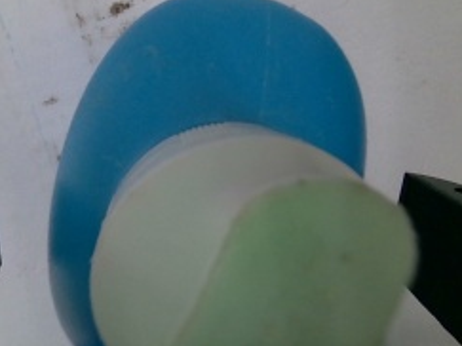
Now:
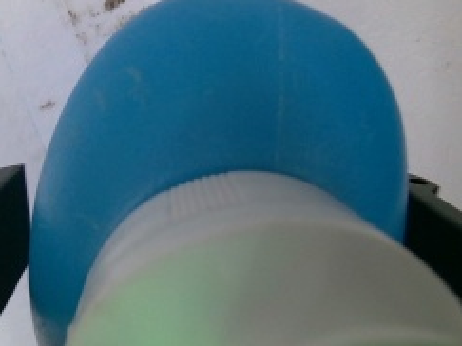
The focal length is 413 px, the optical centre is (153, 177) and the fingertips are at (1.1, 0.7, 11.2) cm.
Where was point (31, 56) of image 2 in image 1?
[38, 53]
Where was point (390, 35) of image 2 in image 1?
[372, 52]
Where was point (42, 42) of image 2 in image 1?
[49, 41]
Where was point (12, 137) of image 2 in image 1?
[15, 130]
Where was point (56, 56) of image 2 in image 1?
[61, 54]
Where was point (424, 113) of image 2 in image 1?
[401, 127]
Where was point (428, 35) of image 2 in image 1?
[407, 54]
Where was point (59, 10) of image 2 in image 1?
[67, 12]
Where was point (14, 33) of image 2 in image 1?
[23, 31]
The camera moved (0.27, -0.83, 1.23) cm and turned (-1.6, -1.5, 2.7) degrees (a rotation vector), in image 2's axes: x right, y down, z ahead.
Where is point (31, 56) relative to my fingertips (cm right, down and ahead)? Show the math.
Match in image 1: (38, 53)
Lens distortion: small
Corrected for the turn = (38, 53) rotated by (1.6, 1.5, -2.7) degrees = (43, 47)
Disparity in x = 43 - 31 = 12 px
Pixels from centre = 43 - 153 = -110 px
Depth = (focal length * move right - pixels from centre * move ahead) / disparity = (413 * 0.27 - (-110) * 1.23) / 12 = (111.51 - (-135.3)) / 12 = 246.81 / 12 = 20.6 cm
Right of the camera = (x - centre x) * depth / focal length = (31 - 153) * 20.6 / 413 = -6.1 cm
Down from the camera = (y - centre y) * depth / focal length = (56 - 177) * 20.6 / 413 = -6.0 cm
Offset = (right, down, depth) - fingertips = (-6.1, -6.0, 20.6) - (1.1, 0.7, 11.2) = (-7.2, -6.7, 9.4) cm
Is that point where the fingertips would close? no
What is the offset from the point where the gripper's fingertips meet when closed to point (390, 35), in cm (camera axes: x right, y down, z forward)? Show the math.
Match in image 1: (372, 52)
Lens distortion: small
Corrected for the turn = (372, 52) rotated by (1.6, 1.5, -2.7) degrees = (382, 27)
Disparity in x = 382 - 390 = -8 px, too small to triangulate
Estimated depth ≈ 20.3 cm
Right of the camera ≈ 11.8 cm
Down from the camera ≈ -7.1 cm
Offset = (right, down, depth) - fingertips = (11.8, -7.1, 20.3) - (1.1, 0.7, 11.2) = (10.7, -7.8, 9.1) cm
Is that point where the fingertips would close? no
